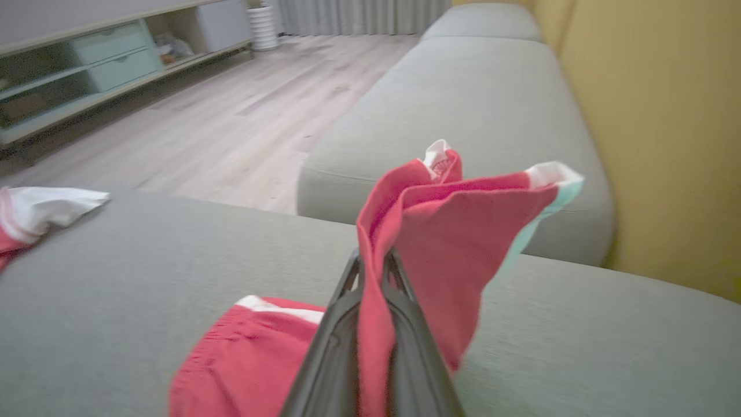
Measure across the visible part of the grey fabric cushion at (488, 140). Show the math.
Physical size: about 50.0 cm
Edge pixels: (344, 116), (598, 159)
Apparent size = sqrt((598 - 344)^2 + (159 - 116)^2) = 258 px
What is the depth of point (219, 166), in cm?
123.6
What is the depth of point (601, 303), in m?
0.260
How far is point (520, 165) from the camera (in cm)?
45.8
